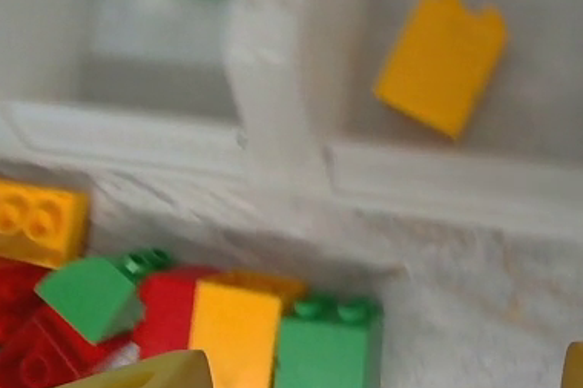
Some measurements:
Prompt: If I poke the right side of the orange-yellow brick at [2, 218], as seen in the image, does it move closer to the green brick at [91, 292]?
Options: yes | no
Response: no

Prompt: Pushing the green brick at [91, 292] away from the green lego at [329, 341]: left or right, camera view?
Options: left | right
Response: left

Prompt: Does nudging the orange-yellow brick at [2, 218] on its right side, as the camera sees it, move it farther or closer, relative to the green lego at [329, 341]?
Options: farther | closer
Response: farther

